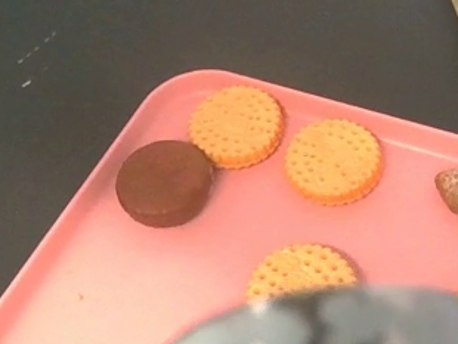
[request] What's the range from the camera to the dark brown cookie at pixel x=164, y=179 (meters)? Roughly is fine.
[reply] That's 0.30 m.
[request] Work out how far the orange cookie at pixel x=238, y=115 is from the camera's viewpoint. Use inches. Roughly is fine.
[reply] The depth is 13 in.
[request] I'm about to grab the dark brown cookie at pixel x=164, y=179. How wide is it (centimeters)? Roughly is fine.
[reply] It's about 5 cm across.
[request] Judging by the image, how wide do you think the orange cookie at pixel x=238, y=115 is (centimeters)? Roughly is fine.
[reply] Just about 5 cm.
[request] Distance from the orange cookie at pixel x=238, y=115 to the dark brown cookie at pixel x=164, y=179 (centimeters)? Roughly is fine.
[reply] Somewhere around 5 cm.
